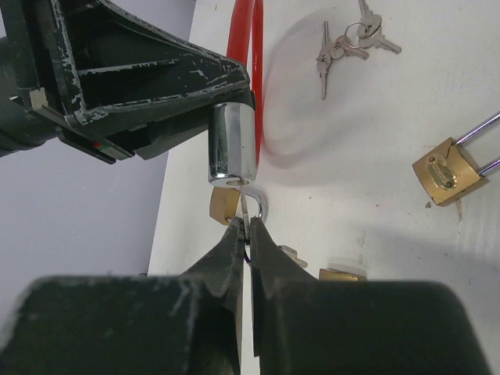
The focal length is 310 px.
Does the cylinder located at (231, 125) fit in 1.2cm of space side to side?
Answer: no
